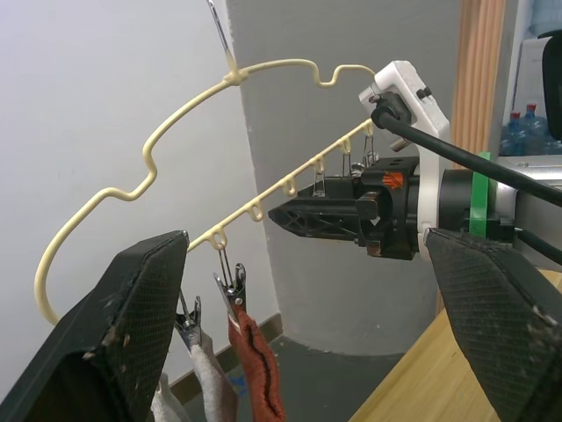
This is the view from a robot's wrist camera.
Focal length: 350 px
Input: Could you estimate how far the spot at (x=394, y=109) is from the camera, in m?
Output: Around 0.167 metres.
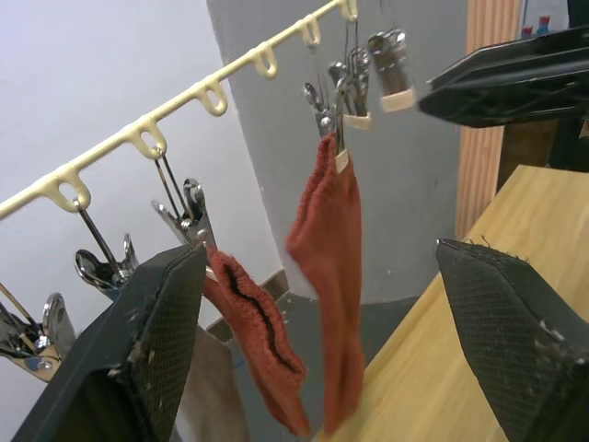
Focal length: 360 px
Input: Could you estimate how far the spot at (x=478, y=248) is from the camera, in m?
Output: Around 0.090 metres.
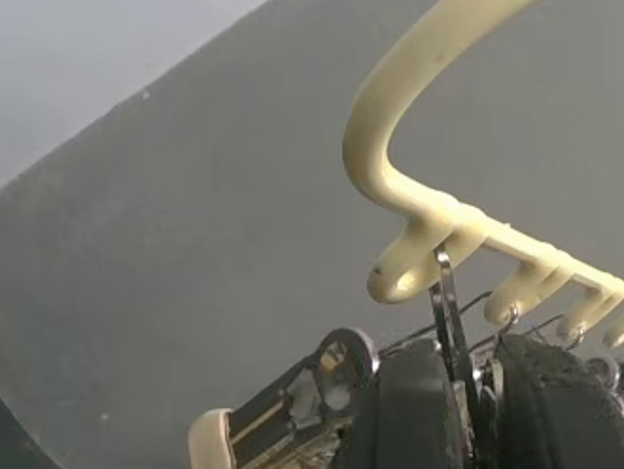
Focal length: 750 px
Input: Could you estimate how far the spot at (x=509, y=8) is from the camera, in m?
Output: Around 0.077 metres.
